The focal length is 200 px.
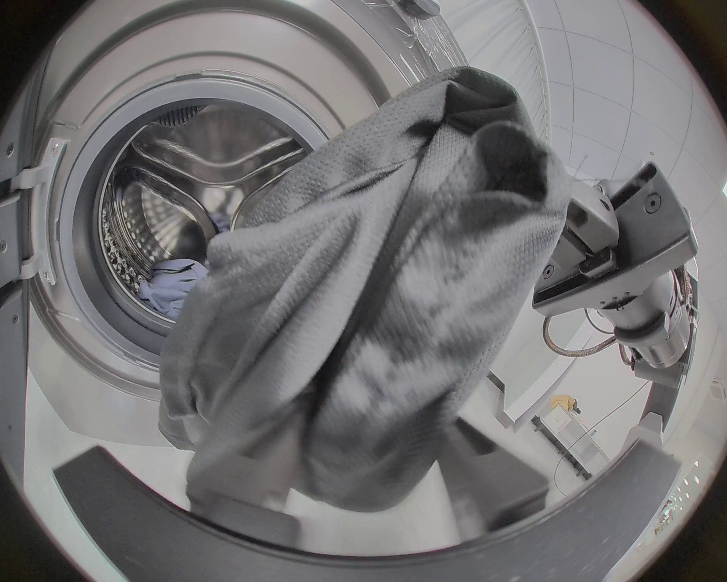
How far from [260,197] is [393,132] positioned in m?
0.408

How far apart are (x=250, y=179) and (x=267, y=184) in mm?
38

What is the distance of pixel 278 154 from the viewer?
0.344 m

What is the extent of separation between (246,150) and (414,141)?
41.0cm

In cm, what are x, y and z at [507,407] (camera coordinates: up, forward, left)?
(-97.8, 125.7, -119.8)

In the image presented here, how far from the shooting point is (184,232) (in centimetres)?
32.4

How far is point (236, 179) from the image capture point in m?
0.320

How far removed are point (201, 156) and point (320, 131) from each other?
320 mm

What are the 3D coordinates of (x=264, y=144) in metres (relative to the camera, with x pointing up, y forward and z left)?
(0.295, 0.315, 0.200)

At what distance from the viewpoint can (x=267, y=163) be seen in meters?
0.340

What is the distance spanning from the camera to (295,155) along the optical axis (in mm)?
366

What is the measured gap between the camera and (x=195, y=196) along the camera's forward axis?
0.298 m

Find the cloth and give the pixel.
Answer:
(364, 304)

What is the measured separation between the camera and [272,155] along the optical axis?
1.106 feet

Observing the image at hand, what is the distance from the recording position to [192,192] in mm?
292
